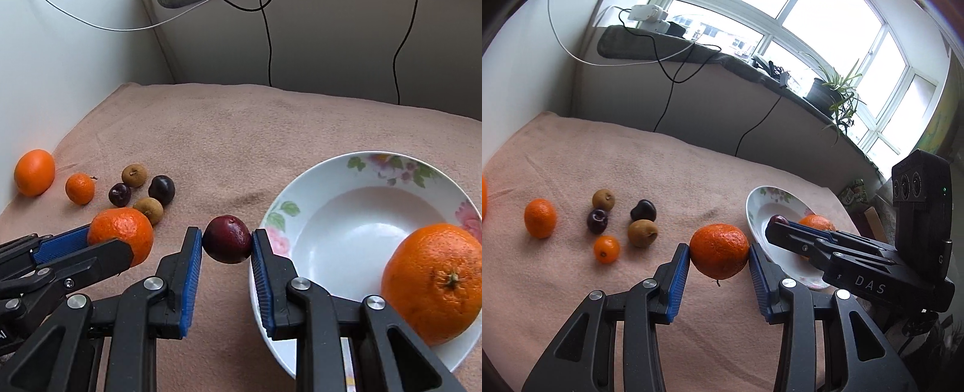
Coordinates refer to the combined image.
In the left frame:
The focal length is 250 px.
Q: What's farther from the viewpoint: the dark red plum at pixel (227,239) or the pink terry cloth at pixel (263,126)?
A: The pink terry cloth
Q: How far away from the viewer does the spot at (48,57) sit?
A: 27.3 cm
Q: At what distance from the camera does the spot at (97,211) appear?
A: 24.8 cm
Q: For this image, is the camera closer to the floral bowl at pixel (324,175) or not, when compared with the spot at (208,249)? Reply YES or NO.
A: NO
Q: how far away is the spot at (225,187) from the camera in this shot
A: 23.3 cm
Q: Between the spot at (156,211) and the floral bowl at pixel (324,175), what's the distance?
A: 14.3 cm
